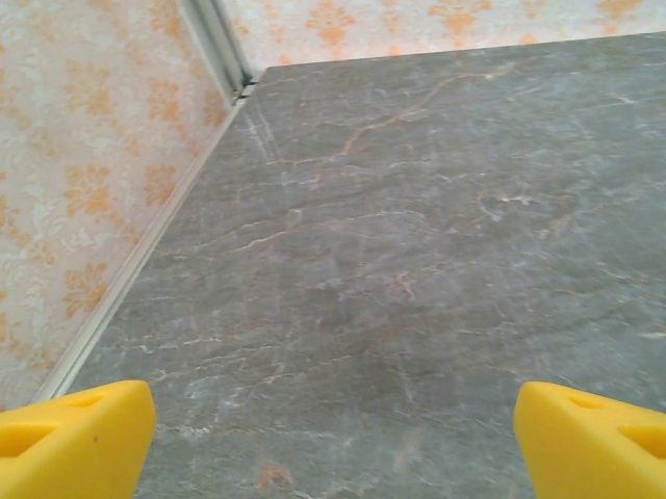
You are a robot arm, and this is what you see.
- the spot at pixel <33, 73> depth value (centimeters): 33.0
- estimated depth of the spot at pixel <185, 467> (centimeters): 23.8
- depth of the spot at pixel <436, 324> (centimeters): 25.4
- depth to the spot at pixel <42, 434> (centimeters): 7.1
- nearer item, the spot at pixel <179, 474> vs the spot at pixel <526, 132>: spot at pixel <179, 474>
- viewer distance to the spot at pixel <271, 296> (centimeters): 29.8
